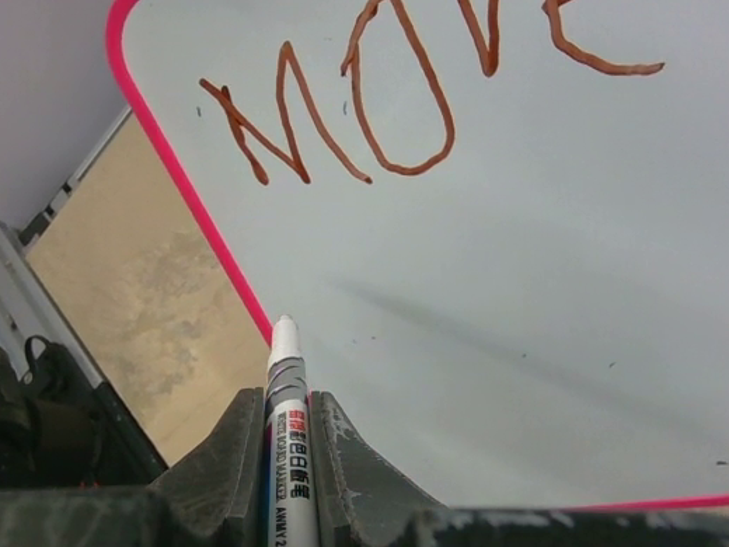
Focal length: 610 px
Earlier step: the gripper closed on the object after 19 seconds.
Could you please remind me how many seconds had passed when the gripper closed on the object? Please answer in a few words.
19 seconds
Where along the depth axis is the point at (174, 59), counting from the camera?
Along the camera's viewing axis, the point at (174, 59) is 203 mm out.
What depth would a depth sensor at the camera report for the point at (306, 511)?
Along the camera's viewing axis, the point at (306, 511) is 73 mm out.
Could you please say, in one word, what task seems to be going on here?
Writing
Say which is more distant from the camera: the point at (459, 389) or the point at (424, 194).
Comparing how far the point at (459, 389) and the point at (424, 194) are from the camera, the farther is the point at (459, 389).
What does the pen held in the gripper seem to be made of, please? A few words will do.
Mostly plastic
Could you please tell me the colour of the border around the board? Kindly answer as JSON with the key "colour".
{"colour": "pink"}
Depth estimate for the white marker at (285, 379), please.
The camera's distance to the white marker at (285, 379) comes out to 138 mm.
